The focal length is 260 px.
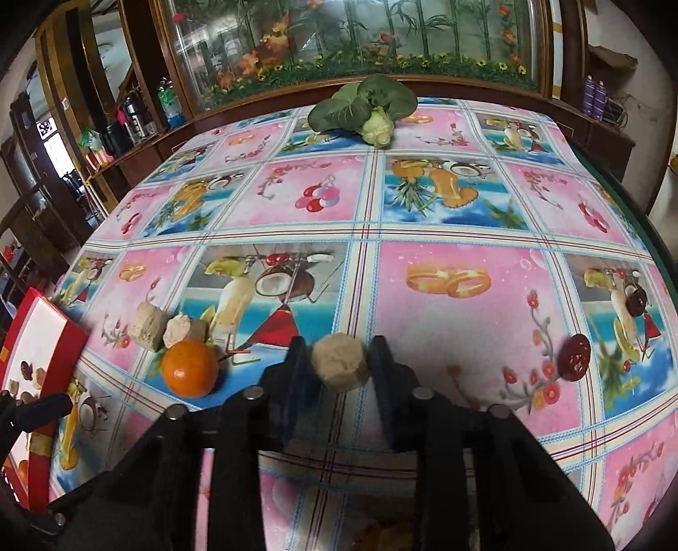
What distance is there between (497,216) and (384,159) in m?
0.14

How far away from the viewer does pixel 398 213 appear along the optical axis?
0.626 feet

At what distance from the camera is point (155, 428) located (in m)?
0.05

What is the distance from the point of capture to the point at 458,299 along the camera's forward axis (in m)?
0.14

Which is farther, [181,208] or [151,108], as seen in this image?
[151,108]

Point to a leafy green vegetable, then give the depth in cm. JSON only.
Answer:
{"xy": [366, 106], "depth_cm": 25.1}

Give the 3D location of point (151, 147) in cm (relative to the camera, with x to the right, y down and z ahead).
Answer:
(-98.0, -69.8, 99.1)

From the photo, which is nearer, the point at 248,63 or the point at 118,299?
the point at 118,299

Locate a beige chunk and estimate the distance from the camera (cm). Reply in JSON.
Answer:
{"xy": [339, 360], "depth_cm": 11.0}

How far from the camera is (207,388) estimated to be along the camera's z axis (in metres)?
0.11

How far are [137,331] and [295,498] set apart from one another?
0.444ft

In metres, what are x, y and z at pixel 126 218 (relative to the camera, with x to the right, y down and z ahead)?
(-0.320, -0.094, 0.296)

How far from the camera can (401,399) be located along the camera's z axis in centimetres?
7.5

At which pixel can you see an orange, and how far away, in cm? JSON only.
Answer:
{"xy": [190, 368], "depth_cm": 10.8}

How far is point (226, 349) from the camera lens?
0.14m

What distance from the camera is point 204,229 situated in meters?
0.22

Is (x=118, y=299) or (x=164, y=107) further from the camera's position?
(x=164, y=107)

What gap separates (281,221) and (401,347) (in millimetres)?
140

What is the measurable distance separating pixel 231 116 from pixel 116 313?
1.21m

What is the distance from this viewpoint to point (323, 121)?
0.979 feet
